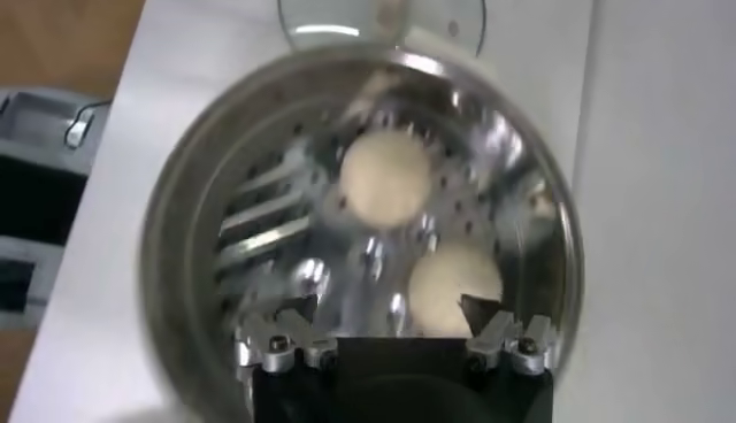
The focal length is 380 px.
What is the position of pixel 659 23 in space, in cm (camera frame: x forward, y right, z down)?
(55.9, 43.0, -28.4)

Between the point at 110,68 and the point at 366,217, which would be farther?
the point at 110,68

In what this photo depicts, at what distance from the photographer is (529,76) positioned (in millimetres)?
529

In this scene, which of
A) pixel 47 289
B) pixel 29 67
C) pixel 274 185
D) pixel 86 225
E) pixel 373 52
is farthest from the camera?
pixel 29 67

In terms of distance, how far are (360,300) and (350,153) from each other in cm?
12.2

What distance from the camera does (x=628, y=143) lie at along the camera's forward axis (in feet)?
1.736

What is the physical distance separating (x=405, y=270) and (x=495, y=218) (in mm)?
93

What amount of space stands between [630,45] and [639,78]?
0.169ft

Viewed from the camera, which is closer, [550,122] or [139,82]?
[139,82]

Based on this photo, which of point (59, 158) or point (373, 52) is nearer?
point (373, 52)

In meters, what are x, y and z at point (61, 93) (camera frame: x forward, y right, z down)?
(0.919, -0.765, -0.294)

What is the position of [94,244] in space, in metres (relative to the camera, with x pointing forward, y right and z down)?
(0.420, -0.312, 0.035)

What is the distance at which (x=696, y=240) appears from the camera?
1.738 feet

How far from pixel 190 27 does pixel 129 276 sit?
1.018 ft

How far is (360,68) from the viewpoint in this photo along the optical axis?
0.922 feet

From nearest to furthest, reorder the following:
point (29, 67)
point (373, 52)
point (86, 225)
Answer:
point (373, 52)
point (86, 225)
point (29, 67)

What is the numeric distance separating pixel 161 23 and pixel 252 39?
0.364 feet

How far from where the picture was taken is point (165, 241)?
0.247 m

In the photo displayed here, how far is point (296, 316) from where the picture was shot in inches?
6.80

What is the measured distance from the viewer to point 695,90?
0.555 m

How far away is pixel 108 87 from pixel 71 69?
0.117 metres

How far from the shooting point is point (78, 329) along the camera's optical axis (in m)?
0.407

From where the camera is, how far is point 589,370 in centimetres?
48.3
